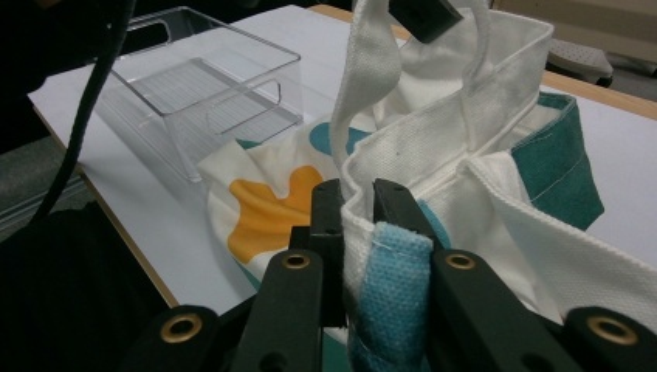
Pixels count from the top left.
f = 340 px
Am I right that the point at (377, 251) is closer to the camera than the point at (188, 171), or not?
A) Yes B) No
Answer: A) Yes
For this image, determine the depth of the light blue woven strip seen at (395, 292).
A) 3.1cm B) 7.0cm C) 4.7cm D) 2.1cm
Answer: B) 7.0cm
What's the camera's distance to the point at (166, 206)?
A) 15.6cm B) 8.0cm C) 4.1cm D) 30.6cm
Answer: D) 30.6cm
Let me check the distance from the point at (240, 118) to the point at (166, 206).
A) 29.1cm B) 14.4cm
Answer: B) 14.4cm
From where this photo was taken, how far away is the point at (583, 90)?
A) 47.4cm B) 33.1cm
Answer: A) 47.4cm
